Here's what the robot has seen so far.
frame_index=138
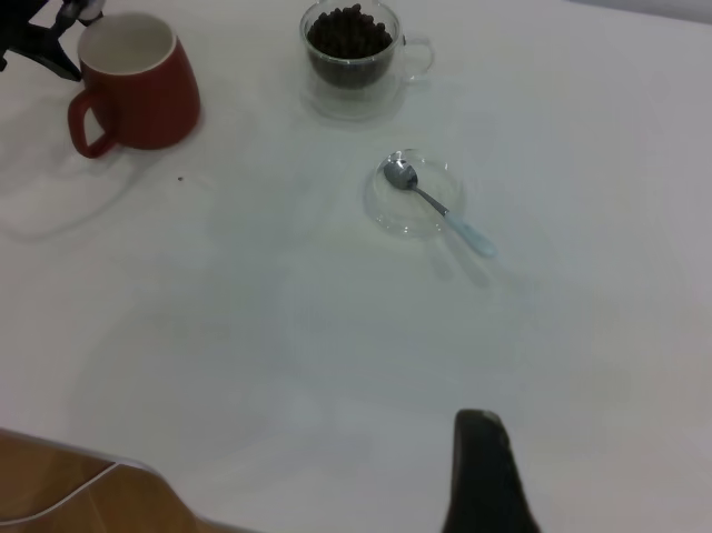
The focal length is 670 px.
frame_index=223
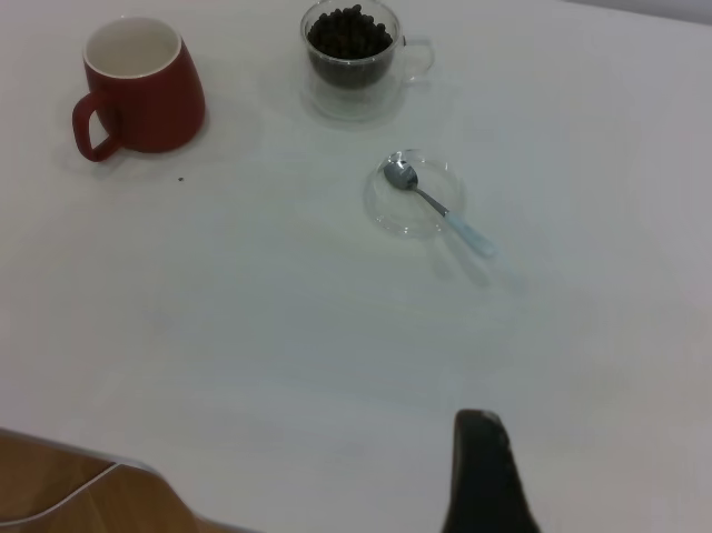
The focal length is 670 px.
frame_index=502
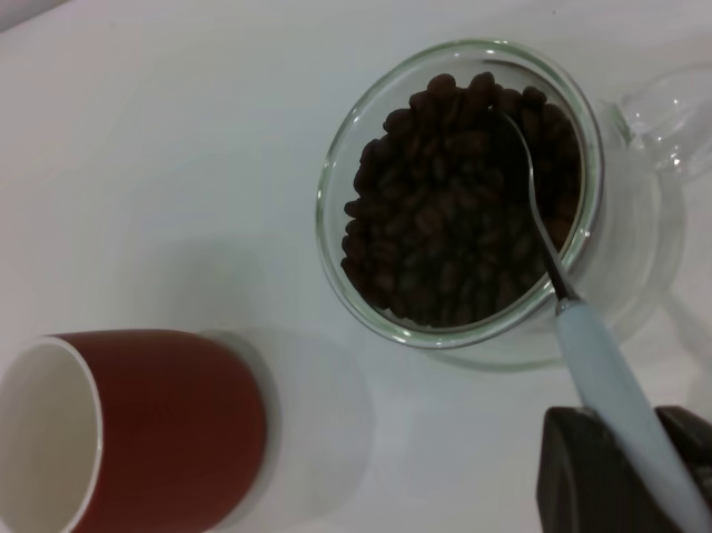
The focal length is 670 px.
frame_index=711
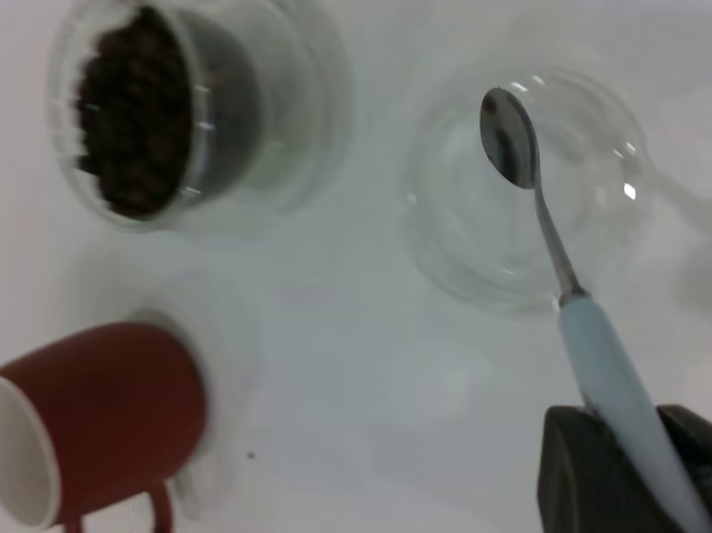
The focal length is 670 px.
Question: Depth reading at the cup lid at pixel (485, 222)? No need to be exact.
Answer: 253 millimeters.

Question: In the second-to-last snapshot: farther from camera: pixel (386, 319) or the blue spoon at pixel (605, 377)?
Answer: Pixel (386, 319).

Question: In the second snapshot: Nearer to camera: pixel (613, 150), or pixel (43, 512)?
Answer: Pixel (613, 150).

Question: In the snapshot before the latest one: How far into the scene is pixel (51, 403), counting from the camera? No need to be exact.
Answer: 286 millimeters.

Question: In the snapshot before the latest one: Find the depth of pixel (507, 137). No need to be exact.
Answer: 190 millimeters.

